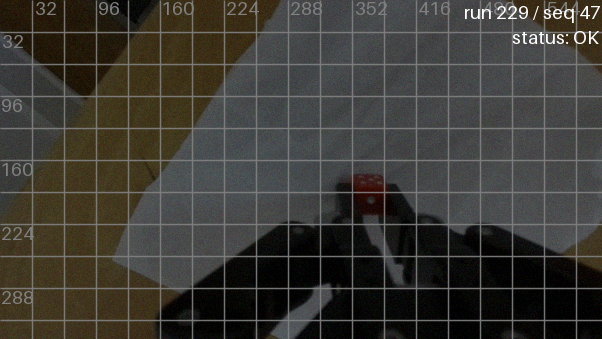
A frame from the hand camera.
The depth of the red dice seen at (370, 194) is 15.6 cm.
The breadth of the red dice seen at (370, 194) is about 1.5 cm.
